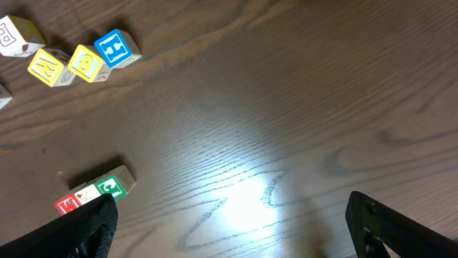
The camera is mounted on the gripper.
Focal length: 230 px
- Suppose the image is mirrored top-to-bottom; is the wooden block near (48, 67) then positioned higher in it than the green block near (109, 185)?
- No
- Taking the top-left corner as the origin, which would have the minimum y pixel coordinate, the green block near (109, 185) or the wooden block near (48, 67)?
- The wooden block
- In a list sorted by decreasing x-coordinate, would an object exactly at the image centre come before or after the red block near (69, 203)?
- Before
